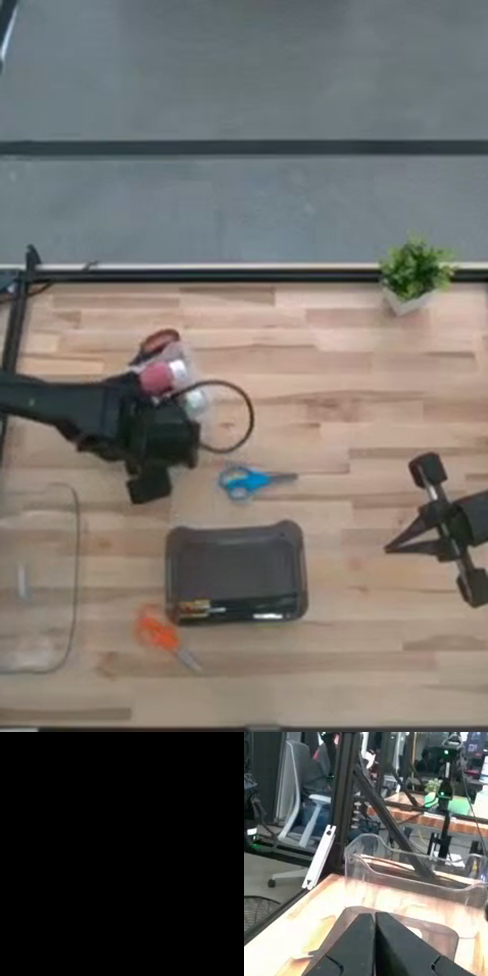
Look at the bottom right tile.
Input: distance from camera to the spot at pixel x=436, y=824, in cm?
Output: about 168.4 cm
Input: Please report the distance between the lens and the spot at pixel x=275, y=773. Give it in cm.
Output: about 369.3 cm
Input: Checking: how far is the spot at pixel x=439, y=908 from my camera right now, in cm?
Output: about 54.6 cm
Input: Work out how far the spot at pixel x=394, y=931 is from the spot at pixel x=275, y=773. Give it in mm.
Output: about 3854 mm
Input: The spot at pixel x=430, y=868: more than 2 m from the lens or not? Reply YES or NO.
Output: NO
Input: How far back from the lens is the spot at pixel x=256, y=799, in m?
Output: about 0.789 m
